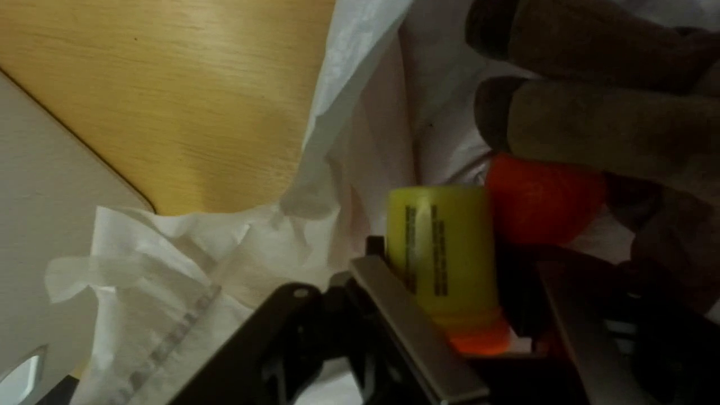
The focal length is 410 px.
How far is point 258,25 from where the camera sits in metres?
0.214

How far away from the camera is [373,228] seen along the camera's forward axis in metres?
0.230

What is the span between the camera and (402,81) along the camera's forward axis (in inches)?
7.64

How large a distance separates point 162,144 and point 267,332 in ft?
0.779

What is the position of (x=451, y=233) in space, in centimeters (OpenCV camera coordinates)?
(2.8, 0.9, 13.0)

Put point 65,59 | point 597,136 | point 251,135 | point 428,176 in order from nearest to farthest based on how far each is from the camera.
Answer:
point 597,136 < point 428,176 < point 251,135 < point 65,59

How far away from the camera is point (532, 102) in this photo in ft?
0.391

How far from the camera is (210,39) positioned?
0.753 ft

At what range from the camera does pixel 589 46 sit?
0.115 meters

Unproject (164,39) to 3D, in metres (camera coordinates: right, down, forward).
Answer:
(-0.116, -0.097, 0.243)

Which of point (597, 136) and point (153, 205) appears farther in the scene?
point (153, 205)

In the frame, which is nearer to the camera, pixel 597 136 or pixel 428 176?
pixel 597 136

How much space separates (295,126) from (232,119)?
0.147 ft

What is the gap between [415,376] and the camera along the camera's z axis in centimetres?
7.9

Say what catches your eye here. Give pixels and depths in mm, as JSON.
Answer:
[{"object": "orange lid", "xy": [483, 339], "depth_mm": 125}, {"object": "small red toy", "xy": [540, 197], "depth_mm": 137}, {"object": "brown toy", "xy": [601, 126], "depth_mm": 109}]

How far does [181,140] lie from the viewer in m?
0.281

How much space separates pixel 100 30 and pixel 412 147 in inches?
8.28

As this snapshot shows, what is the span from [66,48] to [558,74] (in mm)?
308
